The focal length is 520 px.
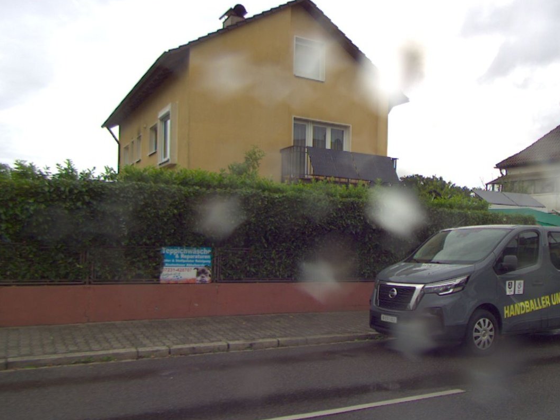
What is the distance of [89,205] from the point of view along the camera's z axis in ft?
28.7

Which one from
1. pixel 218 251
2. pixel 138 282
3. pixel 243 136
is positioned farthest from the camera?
pixel 243 136

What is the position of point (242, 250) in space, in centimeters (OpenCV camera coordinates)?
(-74, 79, 1050)

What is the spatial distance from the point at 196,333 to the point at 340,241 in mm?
4336

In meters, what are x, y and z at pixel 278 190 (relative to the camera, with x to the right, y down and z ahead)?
(-0.02, -0.36, 10.44)

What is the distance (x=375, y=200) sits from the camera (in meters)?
11.3

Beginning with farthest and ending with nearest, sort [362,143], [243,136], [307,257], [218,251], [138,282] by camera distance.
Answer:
1. [362,143]
2. [243,136]
3. [307,257]
4. [218,251]
5. [138,282]

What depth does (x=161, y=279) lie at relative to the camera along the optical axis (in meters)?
9.59

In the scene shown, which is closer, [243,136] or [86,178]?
[86,178]

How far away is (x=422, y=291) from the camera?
23.9ft

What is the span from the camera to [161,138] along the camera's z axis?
19141mm

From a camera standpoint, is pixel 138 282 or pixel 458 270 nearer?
pixel 458 270

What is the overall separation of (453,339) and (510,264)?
140 centimetres

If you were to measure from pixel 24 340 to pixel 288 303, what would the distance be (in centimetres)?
488

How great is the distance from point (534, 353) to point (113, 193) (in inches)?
277

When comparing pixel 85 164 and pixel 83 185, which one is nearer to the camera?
pixel 83 185

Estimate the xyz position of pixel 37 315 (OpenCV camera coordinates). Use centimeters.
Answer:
(-385, 162, 853)

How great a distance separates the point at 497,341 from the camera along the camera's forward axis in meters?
8.18

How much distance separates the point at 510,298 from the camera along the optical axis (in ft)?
25.5

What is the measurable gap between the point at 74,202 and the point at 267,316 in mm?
3860

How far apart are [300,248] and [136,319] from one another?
3.56 meters

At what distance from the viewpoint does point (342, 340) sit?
27.1 feet

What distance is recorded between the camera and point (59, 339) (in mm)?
7533
